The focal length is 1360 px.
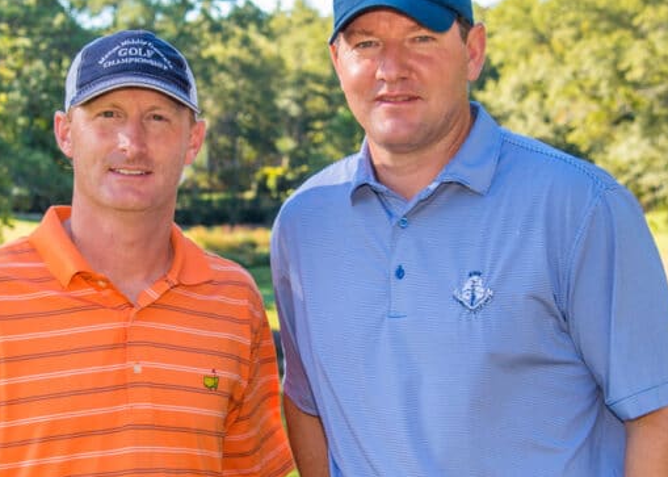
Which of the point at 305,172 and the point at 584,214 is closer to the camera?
the point at 584,214

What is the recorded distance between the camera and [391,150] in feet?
10.1

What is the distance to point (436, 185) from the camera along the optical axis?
117 inches

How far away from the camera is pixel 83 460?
2.73m

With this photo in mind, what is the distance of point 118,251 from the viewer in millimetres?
2936

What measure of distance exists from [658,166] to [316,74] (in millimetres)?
28432

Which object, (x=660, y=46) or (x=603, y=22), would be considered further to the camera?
(x=603, y=22)

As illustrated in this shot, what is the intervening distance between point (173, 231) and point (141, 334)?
353 mm

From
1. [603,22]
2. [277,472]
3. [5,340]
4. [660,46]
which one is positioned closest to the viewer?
[5,340]

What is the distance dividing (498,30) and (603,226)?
65738 mm

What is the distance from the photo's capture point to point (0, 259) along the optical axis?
2841 millimetres

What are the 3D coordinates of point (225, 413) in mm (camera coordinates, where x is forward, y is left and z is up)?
(2979, 241, -386)

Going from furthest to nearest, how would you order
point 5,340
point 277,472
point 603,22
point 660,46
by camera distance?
point 603,22 > point 660,46 > point 277,472 > point 5,340

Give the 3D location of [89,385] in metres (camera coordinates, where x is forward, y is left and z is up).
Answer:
(2.76, 0.50, -0.30)

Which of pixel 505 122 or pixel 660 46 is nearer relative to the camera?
pixel 660 46

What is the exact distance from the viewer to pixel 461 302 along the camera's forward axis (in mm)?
2867

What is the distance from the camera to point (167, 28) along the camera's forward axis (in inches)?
2162

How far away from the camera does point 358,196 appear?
3.12 m

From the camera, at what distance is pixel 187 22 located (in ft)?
189

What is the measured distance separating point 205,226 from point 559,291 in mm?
56404

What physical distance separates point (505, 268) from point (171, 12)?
183 ft

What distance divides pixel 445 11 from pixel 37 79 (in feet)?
143

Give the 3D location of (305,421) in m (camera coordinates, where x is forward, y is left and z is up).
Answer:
(3.30, 0.07, -0.45)
